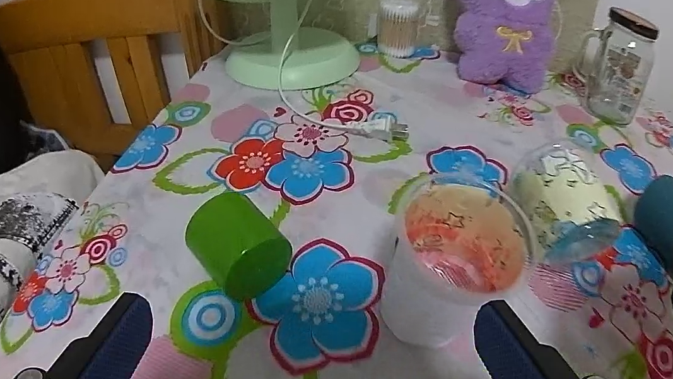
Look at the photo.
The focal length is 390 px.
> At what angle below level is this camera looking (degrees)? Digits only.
42
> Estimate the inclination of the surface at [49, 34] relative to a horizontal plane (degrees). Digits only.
88
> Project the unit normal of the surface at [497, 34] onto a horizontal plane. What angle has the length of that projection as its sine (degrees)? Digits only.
73
